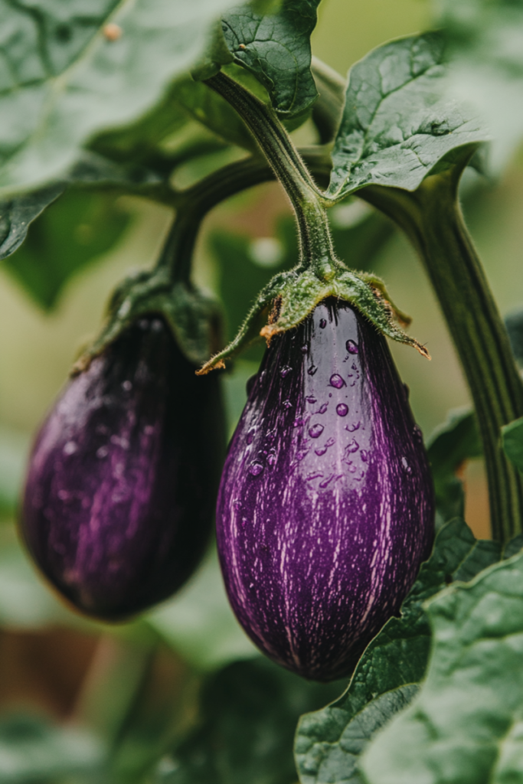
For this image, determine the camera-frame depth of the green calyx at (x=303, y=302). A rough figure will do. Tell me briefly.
Approximately 39 cm.

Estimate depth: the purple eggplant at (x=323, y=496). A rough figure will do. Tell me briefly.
I'd estimate 38 cm.

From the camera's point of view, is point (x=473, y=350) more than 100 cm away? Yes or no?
No.

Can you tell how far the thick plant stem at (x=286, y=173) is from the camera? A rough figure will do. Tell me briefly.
Depth: 39 cm.

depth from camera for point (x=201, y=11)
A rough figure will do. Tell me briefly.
Roughly 33 cm.

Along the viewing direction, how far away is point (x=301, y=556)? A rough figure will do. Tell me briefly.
The camera is 38 cm from point (x=301, y=556).

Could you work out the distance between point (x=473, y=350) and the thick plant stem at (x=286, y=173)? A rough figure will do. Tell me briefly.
Somewhere around 10 cm.

